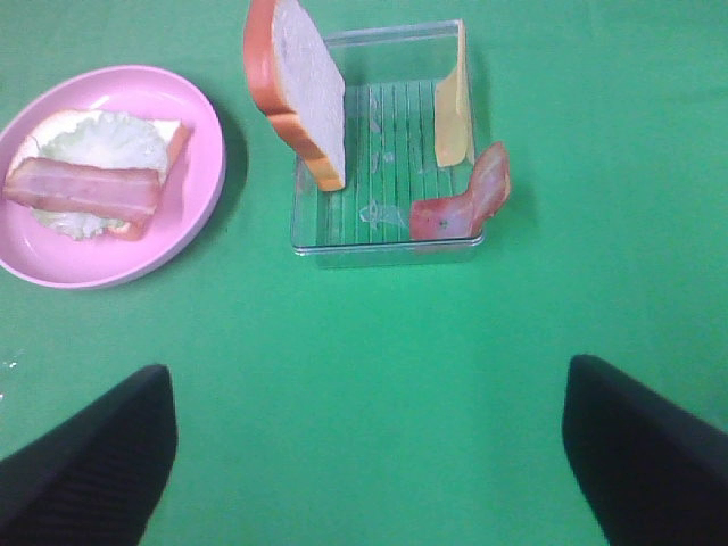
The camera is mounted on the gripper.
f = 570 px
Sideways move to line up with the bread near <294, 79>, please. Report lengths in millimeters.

40 mm to the left.

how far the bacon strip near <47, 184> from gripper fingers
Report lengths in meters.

About 0.427 m.

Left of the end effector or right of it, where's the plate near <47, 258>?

Left.

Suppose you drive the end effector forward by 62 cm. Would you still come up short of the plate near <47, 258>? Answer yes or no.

No.

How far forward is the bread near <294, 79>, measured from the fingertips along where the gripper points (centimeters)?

About 29.1 cm.

